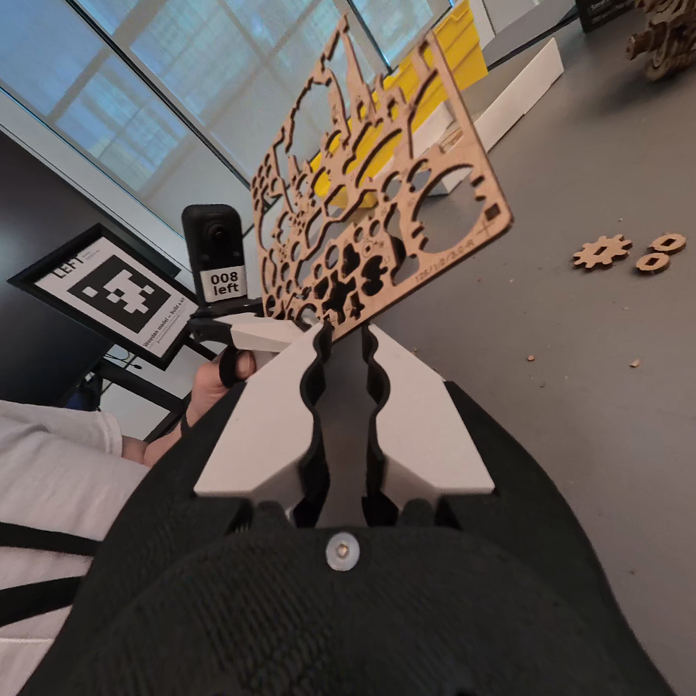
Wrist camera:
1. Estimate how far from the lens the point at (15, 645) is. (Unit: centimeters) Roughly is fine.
The distance from the camera to the point at (15, 645) is 14 cm.
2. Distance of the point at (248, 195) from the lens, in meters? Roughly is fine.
In camera coordinates, the point at (248, 195) has a depth of 2.55 m.
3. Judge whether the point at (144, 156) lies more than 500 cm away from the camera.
no
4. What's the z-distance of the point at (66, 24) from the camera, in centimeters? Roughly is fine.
The camera sees the point at (66, 24) at a depth of 190 cm.
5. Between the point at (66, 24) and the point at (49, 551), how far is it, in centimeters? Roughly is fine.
The point at (49, 551) and the point at (66, 24) sit about 327 cm from each other.
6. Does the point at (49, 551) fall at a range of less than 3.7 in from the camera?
no
